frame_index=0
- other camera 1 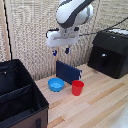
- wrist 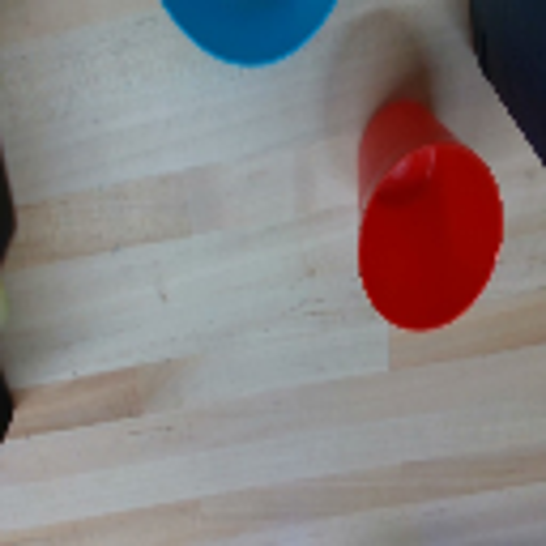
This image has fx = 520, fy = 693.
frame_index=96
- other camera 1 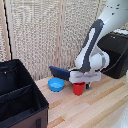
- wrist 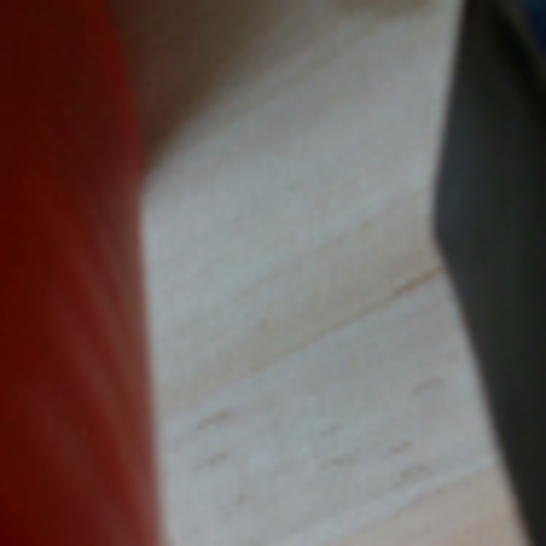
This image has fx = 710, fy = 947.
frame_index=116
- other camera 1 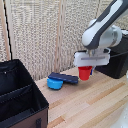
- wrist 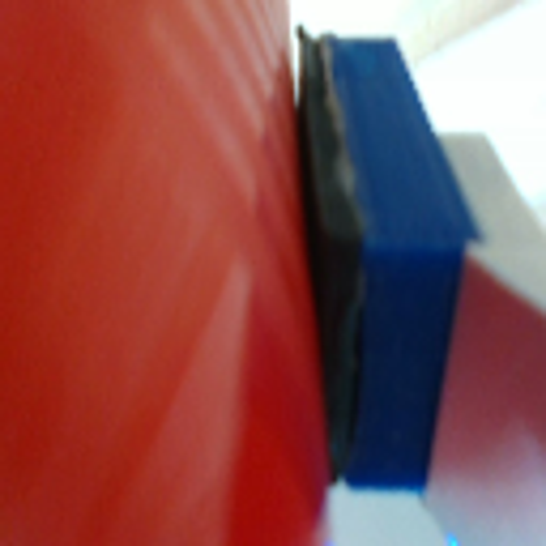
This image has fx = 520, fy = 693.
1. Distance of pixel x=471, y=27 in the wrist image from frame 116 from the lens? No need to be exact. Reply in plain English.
Measured from the camera, pixel x=471, y=27 in the wrist image from frame 116 is 230 millimetres away.
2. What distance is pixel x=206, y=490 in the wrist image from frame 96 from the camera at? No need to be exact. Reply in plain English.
Along the camera's viewing axis, pixel x=206, y=490 in the wrist image from frame 96 is 124 millimetres out.
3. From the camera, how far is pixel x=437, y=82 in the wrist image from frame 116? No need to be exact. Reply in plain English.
Seen from the camera, pixel x=437, y=82 in the wrist image from frame 116 lies at a depth of 240 millimetres.
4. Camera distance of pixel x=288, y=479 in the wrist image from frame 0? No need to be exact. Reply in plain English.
The z-distance from the camera to pixel x=288, y=479 in the wrist image from frame 0 is 448 millimetres.
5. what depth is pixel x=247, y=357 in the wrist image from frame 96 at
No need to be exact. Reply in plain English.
Pixel x=247, y=357 in the wrist image from frame 96 has a depth from the camera of 110 millimetres.
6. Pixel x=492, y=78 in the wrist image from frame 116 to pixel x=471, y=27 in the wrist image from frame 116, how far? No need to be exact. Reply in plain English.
The vector from pixel x=492, y=78 in the wrist image from frame 116 to pixel x=471, y=27 in the wrist image from frame 116 has a length of 22 millimetres.
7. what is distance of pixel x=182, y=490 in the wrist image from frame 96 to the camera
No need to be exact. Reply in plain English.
Pixel x=182, y=490 in the wrist image from frame 96 has a depth from the camera of 123 millimetres.
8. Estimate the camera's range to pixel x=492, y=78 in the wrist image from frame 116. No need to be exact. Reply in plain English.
Pixel x=492, y=78 in the wrist image from frame 116 appears at a camera distance of 241 millimetres.
